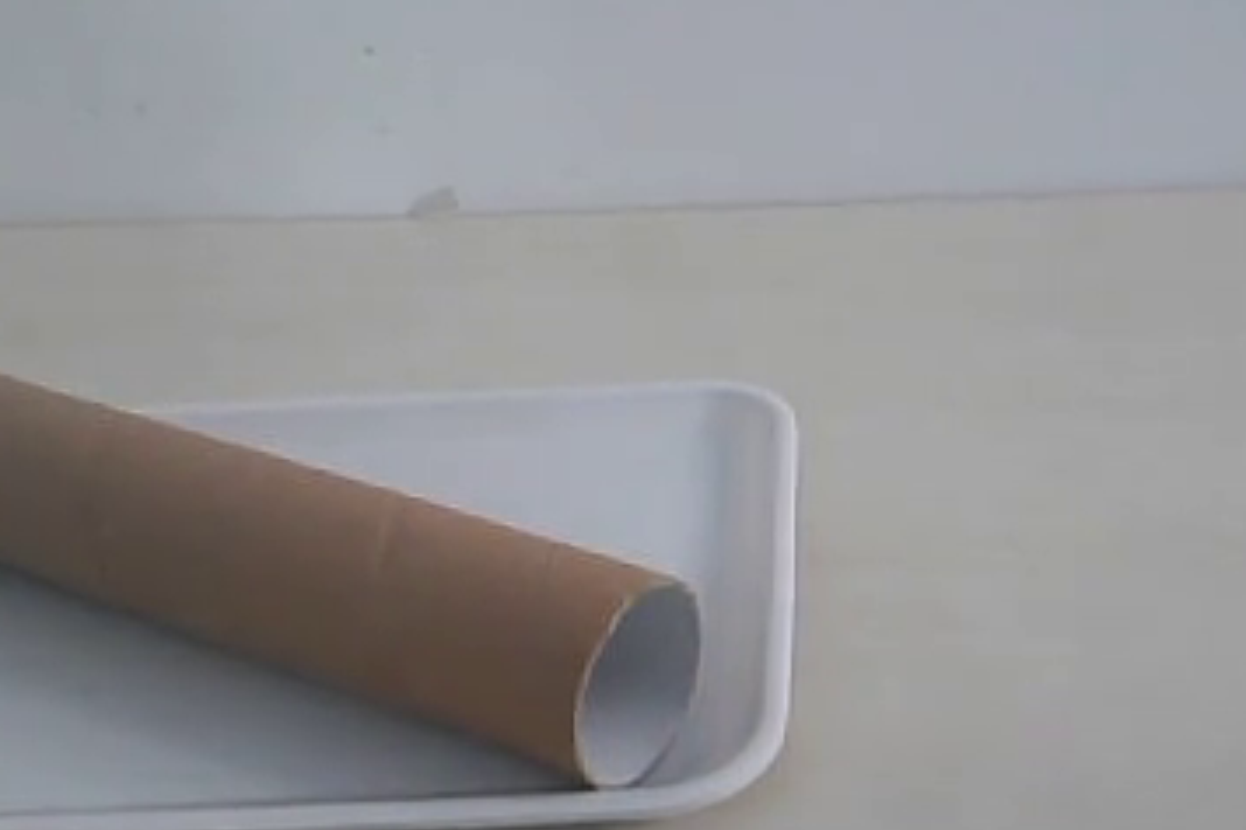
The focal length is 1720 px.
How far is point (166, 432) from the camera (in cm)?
45.7
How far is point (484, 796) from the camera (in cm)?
40.3
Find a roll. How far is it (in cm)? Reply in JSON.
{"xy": [540, 646], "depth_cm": 37.4}
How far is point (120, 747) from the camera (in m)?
0.431
